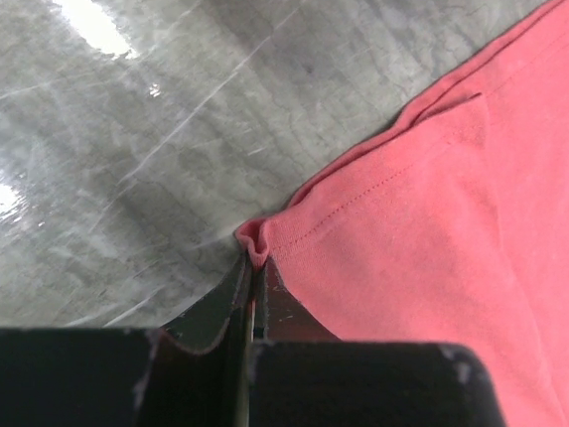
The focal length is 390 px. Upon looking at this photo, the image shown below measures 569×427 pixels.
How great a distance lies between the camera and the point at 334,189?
16.0 centimetres

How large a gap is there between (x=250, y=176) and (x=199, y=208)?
2.2cm

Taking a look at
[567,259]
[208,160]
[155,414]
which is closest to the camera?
[155,414]

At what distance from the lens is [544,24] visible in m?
0.18

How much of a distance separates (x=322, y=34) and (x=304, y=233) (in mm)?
76

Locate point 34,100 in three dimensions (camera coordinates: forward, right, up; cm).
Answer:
(11.0, -7.3, 3.3)

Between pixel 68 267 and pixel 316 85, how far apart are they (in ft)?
0.35

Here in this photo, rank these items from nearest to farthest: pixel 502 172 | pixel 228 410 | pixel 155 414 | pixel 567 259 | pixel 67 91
1. pixel 155 414
2. pixel 228 410
3. pixel 67 91
4. pixel 502 172
5. pixel 567 259

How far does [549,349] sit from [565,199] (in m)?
0.11

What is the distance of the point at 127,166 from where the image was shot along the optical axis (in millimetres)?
126

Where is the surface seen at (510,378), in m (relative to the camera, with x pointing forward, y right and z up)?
(0.255, 0.148, -0.108)

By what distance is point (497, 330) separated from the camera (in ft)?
0.76

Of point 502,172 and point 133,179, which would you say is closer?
point 133,179

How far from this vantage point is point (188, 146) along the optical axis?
0.433 feet

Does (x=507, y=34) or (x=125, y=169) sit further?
(x=507, y=34)

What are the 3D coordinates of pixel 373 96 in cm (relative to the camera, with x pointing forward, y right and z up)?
(15.7, 3.6, 4.7)

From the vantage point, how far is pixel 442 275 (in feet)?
0.67

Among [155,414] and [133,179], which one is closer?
[155,414]

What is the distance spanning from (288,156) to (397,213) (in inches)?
2.47

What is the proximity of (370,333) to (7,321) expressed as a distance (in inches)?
5.99

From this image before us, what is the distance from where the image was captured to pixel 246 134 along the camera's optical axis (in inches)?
5.50

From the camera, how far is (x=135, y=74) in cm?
12.0

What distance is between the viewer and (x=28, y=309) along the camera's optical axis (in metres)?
0.12
